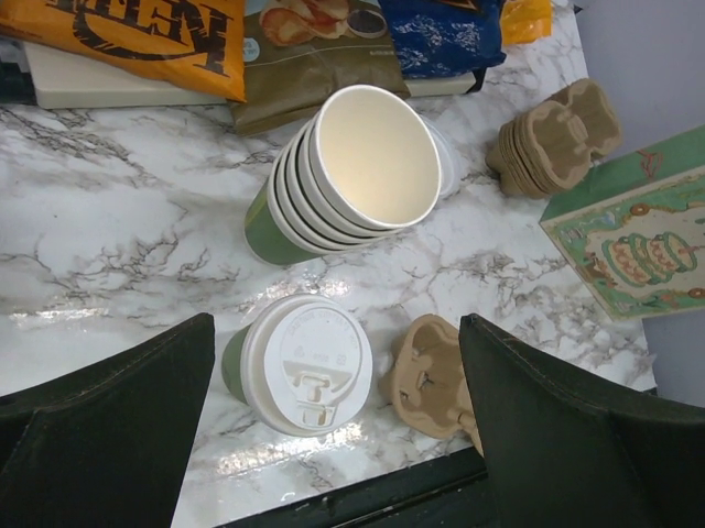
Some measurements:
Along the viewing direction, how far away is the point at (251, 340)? roughly 25 centimetres
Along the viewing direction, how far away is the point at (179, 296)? roughly 34 centimetres
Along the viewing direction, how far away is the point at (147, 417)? roughly 10 centimetres
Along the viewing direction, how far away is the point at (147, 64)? roughly 32 centimetres
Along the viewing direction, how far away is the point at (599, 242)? roughly 58 centimetres
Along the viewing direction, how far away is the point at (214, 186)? roughly 38 centimetres
